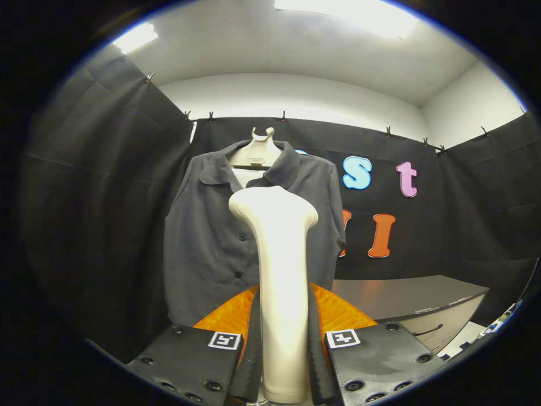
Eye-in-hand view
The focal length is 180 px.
Operator: Is the white garment steamer near (278, 265) more than 20 cm from where the picture was taken?
a. No
b. Yes
Robot: a
Operator: Depth estimate for the dark grey buttoned shirt near (213, 236), please.
a. 41.9 cm
b. 26.8 cm
c. 11.0 cm
d. 17.2 cm
Robot: a
Operator: how far away is the grey table near (405, 296) from the camera in this shot
a. 37.2 cm
b. 18.1 cm
Robot: a
Operator: closer to camera: point (274, 80) or point (426, 225)?
a. point (274, 80)
b. point (426, 225)
Robot: b
Operator: What's the z-distance of point (342, 198) from the camera?
a. 184.1 cm
b. 38.6 cm
c. 109.3 cm
d. 64.9 cm
Robot: c
